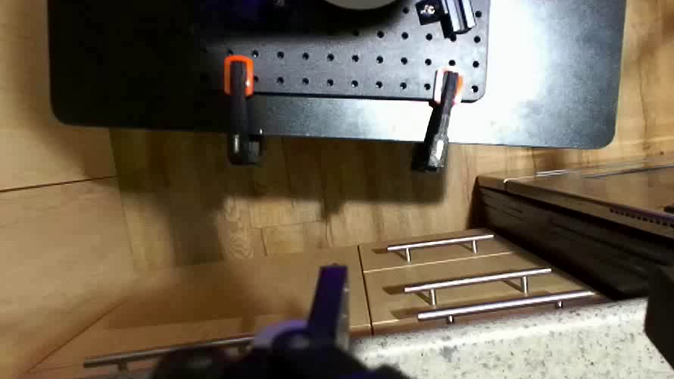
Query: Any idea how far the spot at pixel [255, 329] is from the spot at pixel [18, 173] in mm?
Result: 458 mm
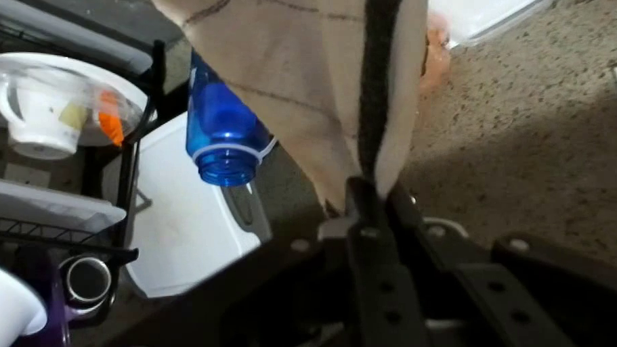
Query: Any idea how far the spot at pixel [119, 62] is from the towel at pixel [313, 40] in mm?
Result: 614 mm
